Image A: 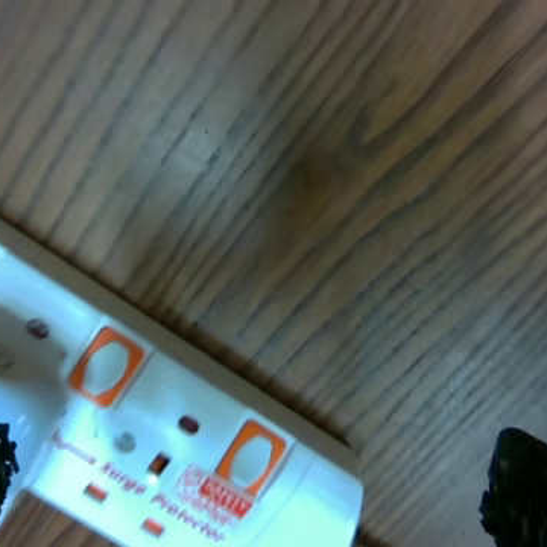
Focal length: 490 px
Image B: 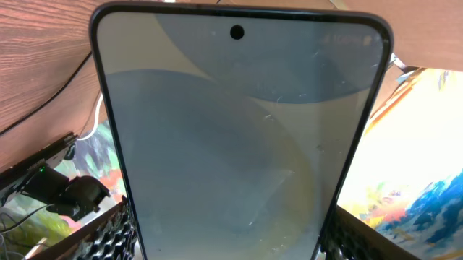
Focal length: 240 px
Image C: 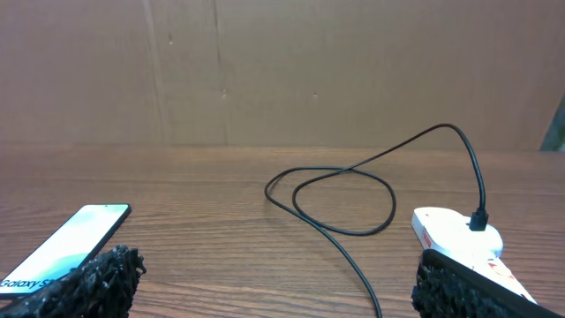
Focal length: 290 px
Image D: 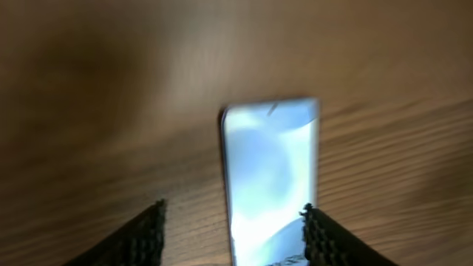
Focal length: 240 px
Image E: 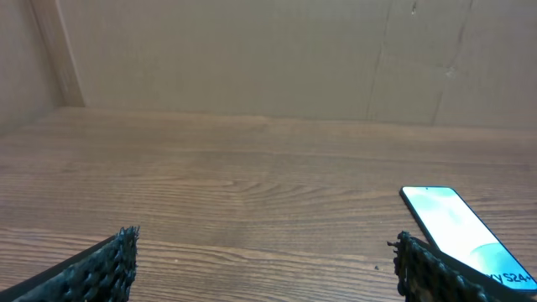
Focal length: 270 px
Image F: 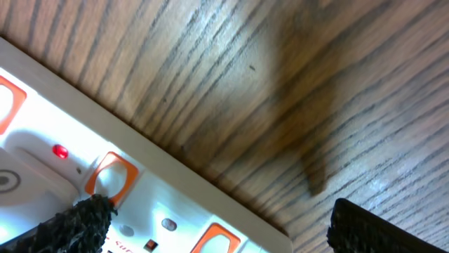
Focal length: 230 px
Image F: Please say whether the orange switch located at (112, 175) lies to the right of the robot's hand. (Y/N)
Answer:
N
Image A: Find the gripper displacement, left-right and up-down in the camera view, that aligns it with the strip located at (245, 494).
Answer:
Adjust 0.003m left and 0.058m down.
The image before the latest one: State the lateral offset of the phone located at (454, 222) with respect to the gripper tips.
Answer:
Probably 0.225m right.
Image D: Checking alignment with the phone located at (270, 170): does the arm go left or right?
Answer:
Right!
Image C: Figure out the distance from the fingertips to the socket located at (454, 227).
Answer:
roughly 0.288m
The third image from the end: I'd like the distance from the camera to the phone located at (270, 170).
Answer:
Maybe 0.189m.
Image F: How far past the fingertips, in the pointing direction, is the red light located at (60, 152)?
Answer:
About 0.007m along the axis.
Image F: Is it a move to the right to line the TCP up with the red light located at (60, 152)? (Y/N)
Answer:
N
